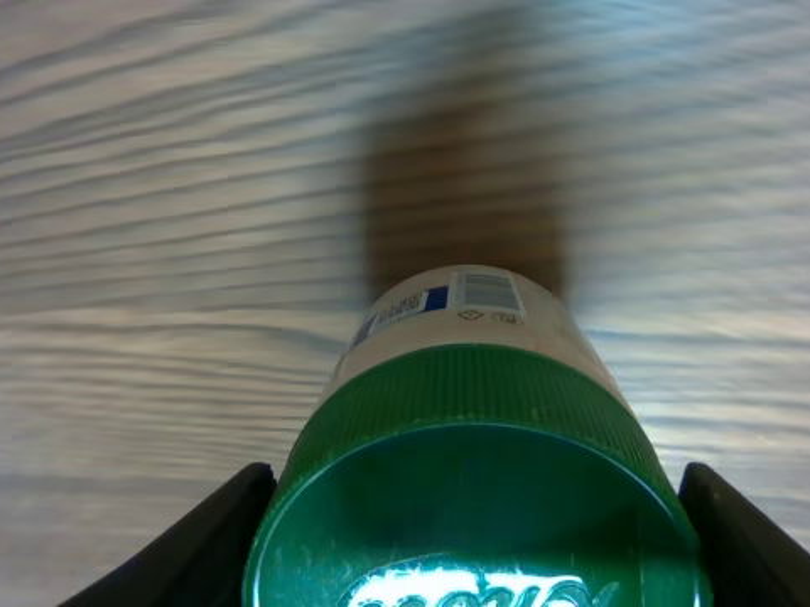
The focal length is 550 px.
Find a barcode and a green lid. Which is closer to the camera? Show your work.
Barcode: at (486, 287), depth ≈ 12.5 cm
Green lid: at (475, 491), depth ≈ 6.9 cm
Compare the depths: 6.9 < 12.5
Closer to the camera: green lid
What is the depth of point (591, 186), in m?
0.151
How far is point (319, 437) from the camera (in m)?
0.075
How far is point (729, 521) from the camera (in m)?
0.068
